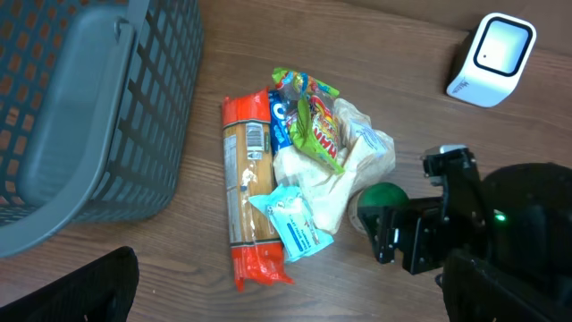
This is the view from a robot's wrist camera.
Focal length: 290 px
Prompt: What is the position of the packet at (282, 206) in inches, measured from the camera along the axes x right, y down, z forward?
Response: [-0.2, 2.4, 15.5]

